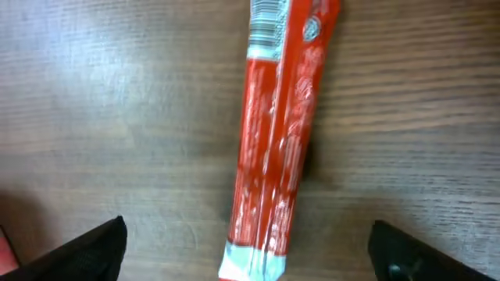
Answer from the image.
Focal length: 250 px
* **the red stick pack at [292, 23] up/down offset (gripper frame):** up 71 millimetres
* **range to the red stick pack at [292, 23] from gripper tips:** 78 millimetres
